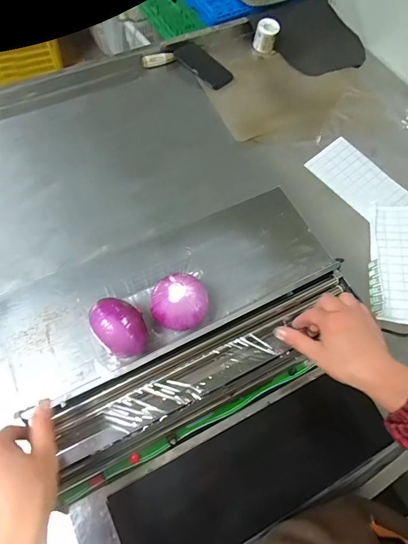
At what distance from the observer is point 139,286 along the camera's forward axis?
0.511 m

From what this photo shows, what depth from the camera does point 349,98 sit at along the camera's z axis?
904mm

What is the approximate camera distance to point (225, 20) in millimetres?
1023

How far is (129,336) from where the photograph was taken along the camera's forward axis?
42.1 cm

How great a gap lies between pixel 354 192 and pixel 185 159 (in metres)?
0.417

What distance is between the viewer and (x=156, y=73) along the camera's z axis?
3.133 ft

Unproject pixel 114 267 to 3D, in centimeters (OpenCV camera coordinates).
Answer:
(-13.4, -0.7, 53.1)

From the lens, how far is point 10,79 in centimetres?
186.8

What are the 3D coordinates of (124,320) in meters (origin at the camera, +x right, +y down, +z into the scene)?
(-0.096, 0.058, 0.429)

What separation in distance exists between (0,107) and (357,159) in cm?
86.2

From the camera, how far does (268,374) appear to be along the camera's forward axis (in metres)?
0.497

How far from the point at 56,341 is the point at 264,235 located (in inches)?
13.63

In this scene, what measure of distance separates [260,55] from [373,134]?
1.289ft

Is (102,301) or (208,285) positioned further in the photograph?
(208,285)

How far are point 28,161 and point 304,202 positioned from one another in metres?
0.663

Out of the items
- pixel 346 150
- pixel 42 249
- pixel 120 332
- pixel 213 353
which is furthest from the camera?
pixel 346 150

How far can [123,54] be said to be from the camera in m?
0.956

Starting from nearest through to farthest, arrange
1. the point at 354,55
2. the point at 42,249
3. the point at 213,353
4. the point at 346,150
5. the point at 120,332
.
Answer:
the point at 120,332, the point at 213,353, the point at 42,249, the point at 346,150, the point at 354,55

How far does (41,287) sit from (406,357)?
0.716 meters

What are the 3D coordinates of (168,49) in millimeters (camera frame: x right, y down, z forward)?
(-95, -599, 951)

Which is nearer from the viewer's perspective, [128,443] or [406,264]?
[128,443]

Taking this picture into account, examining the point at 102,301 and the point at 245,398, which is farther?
the point at 245,398

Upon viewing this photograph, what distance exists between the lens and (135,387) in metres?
0.459
